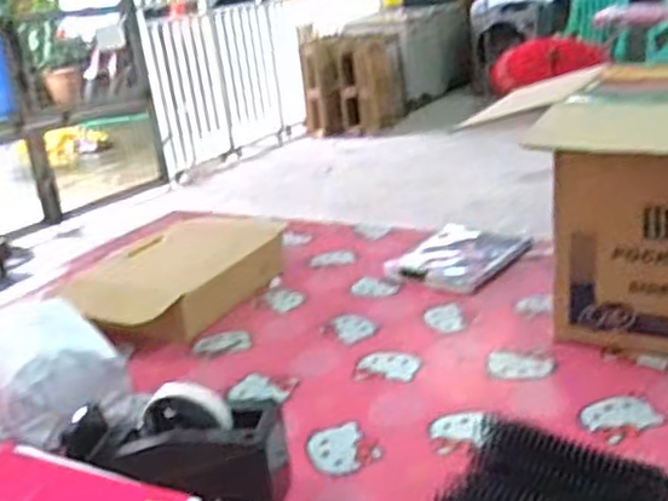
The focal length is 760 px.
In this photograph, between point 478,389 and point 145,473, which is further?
point 478,389

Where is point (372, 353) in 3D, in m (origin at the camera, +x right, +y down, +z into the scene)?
(0.049, 0.132, 0.968)

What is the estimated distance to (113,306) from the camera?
1.050 meters

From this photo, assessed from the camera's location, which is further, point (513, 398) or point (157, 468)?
point (513, 398)

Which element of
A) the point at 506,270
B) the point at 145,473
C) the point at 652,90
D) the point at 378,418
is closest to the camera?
the point at 145,473

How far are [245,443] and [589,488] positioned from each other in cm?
28.8

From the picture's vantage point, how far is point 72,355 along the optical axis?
2.638 ft

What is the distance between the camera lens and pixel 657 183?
823 millimetres

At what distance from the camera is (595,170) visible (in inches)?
33.36

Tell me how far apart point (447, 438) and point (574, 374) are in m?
0.187

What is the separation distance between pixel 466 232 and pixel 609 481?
943mm

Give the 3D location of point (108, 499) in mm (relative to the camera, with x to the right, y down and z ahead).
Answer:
(-117, 130, 395)

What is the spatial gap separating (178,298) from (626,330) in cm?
57.7

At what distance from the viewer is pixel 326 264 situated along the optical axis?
4.180 ft

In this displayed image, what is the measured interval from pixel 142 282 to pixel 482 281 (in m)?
0.498

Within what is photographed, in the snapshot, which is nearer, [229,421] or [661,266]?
[229,421]

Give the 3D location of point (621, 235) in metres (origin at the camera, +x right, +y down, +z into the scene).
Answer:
(0.328, -0.017, 0.865)

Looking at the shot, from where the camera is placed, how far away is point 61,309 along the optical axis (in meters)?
0.903

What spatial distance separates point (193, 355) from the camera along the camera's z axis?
102.2 centimetres

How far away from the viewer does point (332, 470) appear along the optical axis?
75.3 centimetres

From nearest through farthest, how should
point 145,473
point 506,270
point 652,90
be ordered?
point 145,473 → point 652,90 → point 506,270

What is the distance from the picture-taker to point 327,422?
0.834m

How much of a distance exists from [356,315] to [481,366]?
0.221 metres
